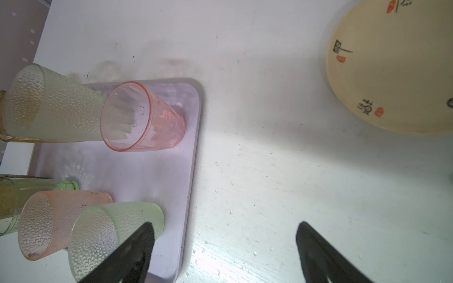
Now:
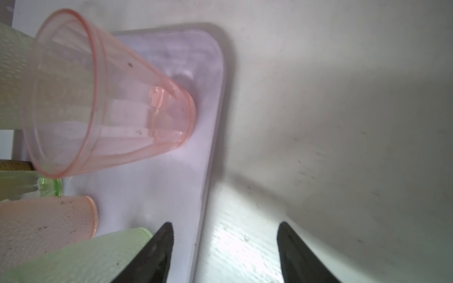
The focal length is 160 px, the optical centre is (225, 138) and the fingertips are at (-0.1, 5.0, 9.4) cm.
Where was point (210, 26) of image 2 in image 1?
[191, 80]
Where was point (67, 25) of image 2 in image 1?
[129, 86]
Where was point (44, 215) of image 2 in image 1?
[83, 199]
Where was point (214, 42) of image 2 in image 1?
[193, 88]
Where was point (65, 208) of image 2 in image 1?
[94, 196]
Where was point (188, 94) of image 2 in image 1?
[180, 115]
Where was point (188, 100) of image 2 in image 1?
[181, 118]
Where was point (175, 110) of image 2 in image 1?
[175, 123]
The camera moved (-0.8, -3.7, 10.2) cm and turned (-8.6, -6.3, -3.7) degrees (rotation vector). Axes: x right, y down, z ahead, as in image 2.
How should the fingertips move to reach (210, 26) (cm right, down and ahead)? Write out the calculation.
In image 1: (191, 80)
Lens distortion: small, but non-square pixels can throw off triangulation
Depth by eye ≈ 13.0 cm
Right of the camera ≈ -1.2 cm
Down from the camera ≈ -8.6 cm
Offset = (right, down, depth) - fingertips = (-1.2, -8.6, 13.0) - (-0.1, 5.0, 9.4) = (-1.1, -13.6, 3.6) cm
Is that point where the fingertips would close? no
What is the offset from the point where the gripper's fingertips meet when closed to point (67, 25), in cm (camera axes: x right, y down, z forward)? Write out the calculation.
In image 1: (129, 86)
Lens distortion: small
Corrected for the turn = (129, 86) rotated by (8.6, 6.3, 3.7) degrees = (151, 56)
Disparity in x = 151 - 67 = 84 px
Pixels from centre = 151 - 225 = -74 px
Depth = (focal length · move right - pixels from centre · move ahead) / disparity = (160 · (-0.8) - (-74) · 10.2) / 84 = (-128 - (-754.8)) / 84 = 626.8 / 84 = 7.5 cm
Right of the camera ≈ -7.5 cm
Down from the camera ≈ -5.0 cm
Offset = (right, down, depth) - fingertips = (-7.5, -5.0, 7.5) - (-0.1, 5.0, 9.4) = (-7.4, -10.0, -1.9) cm
Is that point where the fingertips would close? no
